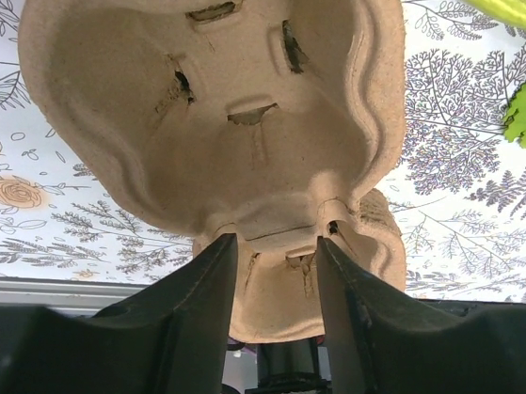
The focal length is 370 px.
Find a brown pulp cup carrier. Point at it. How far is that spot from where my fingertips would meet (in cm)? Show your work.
Where the fingertips would meet: at (276, 243), depth ~ 14.9 cm
Brown pulp cup carrier: at (229, 101), depth ~ 15.0 cm
Forward = object depth - fingertip depth = 15.0 - 14.9 = 0.1 cm
Right of the fingertips ~ -1.9 cm
Down from the fingertips ~ -5.8 cm
Total distance = sqrt(forward**2 + right**2 + down**2) = sqrt(0.1**2 + (-1.9)**2 + (-5.8)**2) = 6.1 cm
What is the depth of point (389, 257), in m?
0.17
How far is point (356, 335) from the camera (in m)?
0.07
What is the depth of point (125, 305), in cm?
7.8
